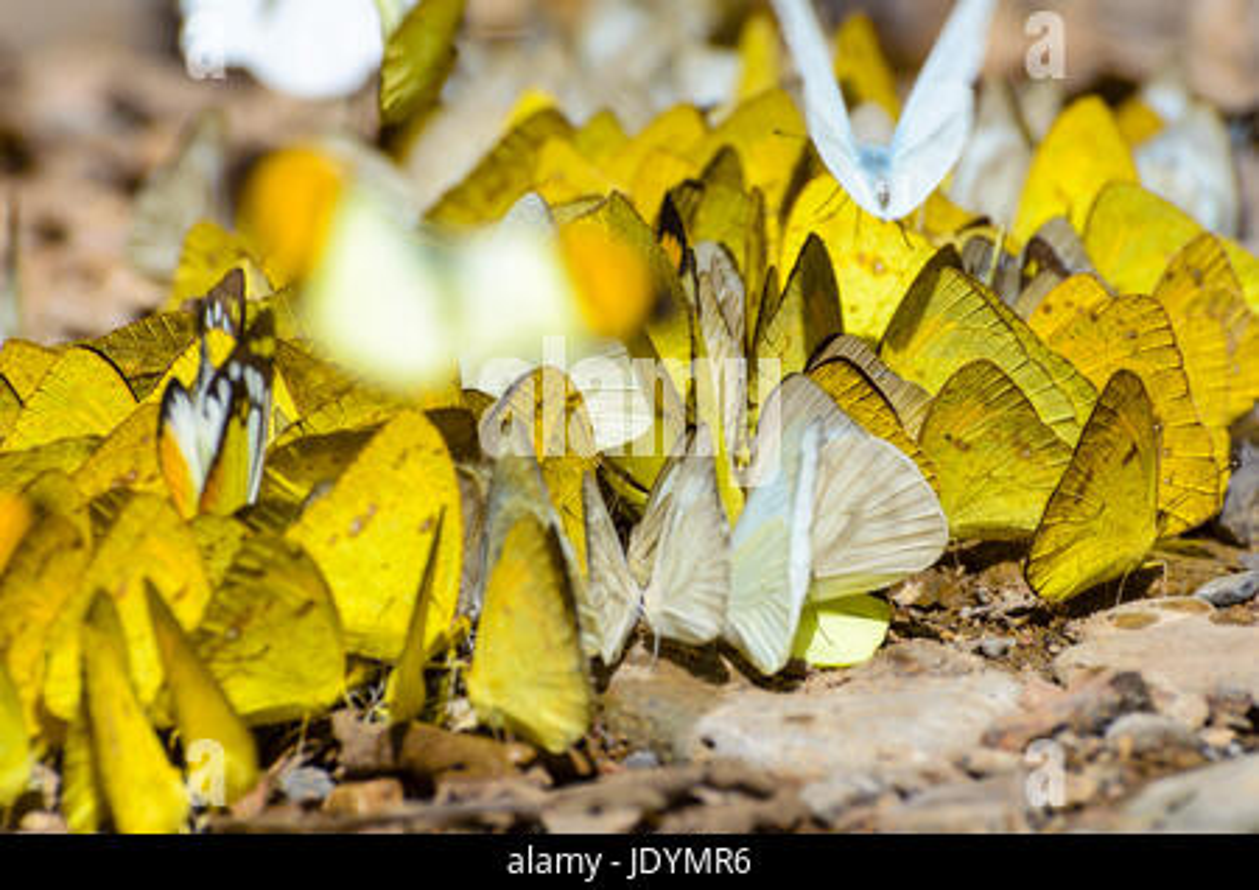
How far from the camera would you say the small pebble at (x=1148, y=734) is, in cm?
Approx. 28.5 centimeters.
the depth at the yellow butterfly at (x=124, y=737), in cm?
Approx. 26.9 centimeters.
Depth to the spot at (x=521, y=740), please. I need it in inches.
Approx. 11.4 inches.
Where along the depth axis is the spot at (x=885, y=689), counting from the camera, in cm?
Approx. 30.3 centimeters.
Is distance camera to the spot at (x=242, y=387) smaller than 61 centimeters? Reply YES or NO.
YES.
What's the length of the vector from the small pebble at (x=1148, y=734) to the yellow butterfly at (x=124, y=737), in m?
Approx. 0.130 meters.
